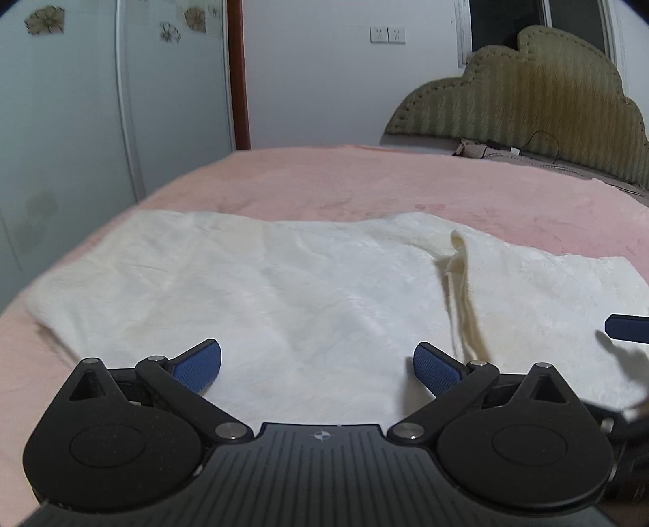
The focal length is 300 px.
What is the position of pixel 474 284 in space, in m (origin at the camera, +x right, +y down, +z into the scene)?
(0.113, 0.009, 0.203)

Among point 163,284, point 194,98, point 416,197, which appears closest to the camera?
point 163,284

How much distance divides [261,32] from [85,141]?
1.194 m

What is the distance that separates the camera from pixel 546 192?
0.527 m

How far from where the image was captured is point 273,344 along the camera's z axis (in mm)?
169

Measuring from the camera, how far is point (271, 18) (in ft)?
3.902

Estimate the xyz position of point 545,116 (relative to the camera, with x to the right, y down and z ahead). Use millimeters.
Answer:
(1213, -850, 1137)

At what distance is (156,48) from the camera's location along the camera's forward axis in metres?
0.764

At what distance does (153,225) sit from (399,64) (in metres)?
1.514

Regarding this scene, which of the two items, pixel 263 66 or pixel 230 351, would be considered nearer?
pixel 230 351

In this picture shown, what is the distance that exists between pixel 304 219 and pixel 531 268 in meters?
0.267

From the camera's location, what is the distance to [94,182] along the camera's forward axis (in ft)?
2.153

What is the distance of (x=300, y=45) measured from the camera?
1265 mm

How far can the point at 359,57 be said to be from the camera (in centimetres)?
125.9

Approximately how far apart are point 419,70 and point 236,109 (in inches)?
39.36

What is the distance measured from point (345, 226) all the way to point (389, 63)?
1.432m

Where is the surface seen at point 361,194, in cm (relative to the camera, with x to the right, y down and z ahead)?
(6.1, -12.0, 45.3)

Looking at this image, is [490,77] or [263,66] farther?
[263,66]

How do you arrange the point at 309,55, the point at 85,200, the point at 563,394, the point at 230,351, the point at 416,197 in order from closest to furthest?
the point at 563,394, the point at 230,351, the point at 416,197, the point at 85,200, the point at 309,55

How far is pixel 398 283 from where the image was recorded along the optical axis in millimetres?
220

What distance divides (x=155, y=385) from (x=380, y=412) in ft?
0.337

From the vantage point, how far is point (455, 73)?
1.202 meters
